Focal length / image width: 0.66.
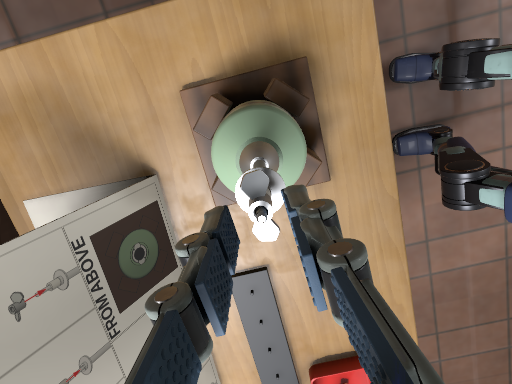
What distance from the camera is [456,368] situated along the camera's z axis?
1.536 meters

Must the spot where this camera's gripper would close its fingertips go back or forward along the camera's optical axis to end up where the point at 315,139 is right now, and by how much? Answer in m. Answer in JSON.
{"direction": "forward", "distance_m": 0.266}

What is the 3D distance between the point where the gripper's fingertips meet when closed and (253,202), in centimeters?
2.5

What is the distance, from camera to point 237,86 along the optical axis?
41.5cm

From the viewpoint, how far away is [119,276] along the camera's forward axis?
40.7cm

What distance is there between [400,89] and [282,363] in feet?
3.208

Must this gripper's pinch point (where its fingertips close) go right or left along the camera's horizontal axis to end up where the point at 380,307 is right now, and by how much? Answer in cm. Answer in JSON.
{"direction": "right", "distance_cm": 3.1}

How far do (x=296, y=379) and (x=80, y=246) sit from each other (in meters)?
0.408

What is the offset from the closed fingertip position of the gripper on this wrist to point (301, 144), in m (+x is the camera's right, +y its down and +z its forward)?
(0.042, -0.066, 0.159)

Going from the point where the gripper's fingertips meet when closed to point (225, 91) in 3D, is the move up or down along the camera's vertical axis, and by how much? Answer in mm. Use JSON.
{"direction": "up", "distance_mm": 143}

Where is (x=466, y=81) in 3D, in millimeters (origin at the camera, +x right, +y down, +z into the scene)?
(416, -218, 673)

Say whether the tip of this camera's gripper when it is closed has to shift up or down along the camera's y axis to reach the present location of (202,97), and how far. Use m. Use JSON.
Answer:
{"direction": "up", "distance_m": 0.136}

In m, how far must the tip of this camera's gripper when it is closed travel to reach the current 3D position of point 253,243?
0.330

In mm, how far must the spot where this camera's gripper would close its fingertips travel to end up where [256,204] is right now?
24

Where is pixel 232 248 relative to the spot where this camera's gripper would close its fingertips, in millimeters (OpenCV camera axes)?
(-14, 8, 0)

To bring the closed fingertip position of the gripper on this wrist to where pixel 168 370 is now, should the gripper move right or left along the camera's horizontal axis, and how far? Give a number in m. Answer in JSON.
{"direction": "left", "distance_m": 0.026}

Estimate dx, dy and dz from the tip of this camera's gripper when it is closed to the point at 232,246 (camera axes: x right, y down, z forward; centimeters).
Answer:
(-1.4, 0.7, 0.1)

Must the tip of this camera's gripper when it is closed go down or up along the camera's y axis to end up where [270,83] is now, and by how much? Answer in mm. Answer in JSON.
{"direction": "up", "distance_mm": 144}

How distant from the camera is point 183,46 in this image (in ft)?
1.351

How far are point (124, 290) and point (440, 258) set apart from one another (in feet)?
4.302
